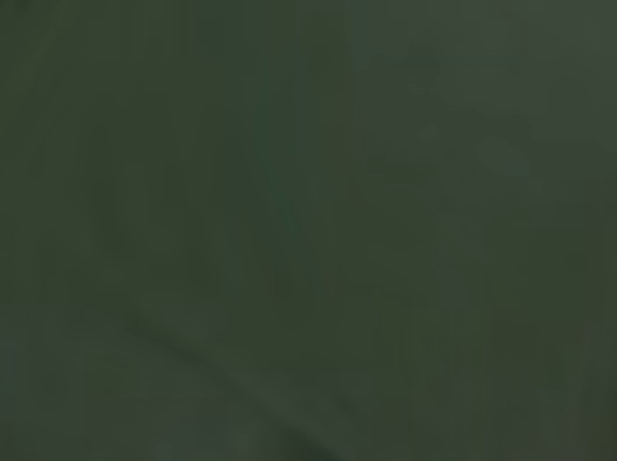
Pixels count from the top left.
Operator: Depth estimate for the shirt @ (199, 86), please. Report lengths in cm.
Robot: 24.1
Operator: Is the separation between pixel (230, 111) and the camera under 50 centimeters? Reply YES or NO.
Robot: YES
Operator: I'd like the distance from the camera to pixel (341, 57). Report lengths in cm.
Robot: 22.8
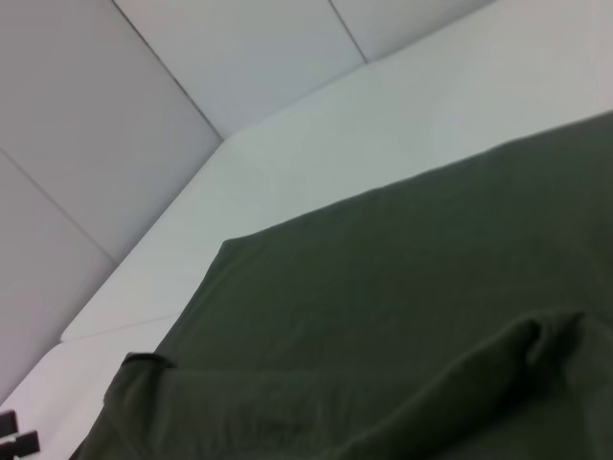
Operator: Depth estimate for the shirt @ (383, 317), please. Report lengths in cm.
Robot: 44.7
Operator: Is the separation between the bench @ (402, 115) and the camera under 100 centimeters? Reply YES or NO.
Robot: YES
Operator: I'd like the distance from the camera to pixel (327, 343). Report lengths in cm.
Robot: 46.6
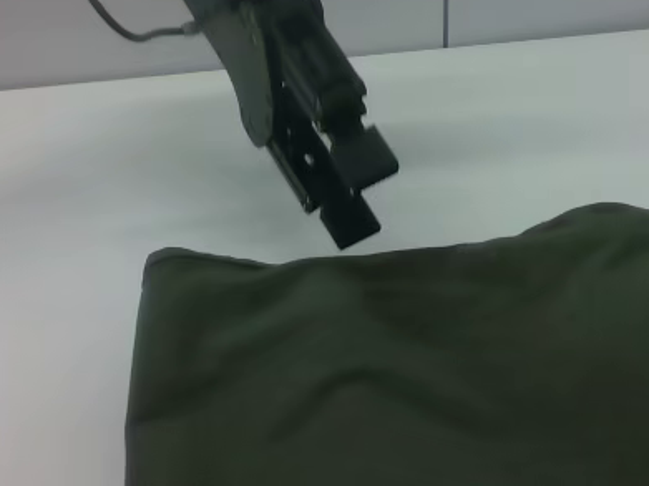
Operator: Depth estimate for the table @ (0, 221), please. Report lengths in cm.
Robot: 55.5
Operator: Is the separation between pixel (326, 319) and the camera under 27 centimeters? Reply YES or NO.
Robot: NO
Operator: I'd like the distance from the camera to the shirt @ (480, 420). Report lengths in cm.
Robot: 37.8
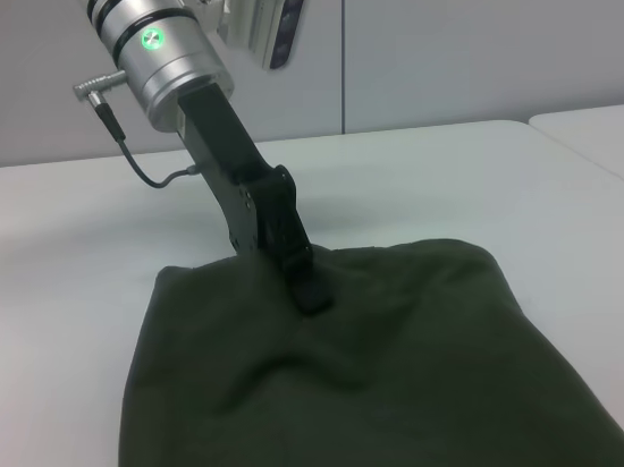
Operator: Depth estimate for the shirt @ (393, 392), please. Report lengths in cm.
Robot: 37.0
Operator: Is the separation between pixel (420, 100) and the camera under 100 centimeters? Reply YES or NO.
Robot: YES
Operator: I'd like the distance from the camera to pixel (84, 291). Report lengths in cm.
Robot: 49.0
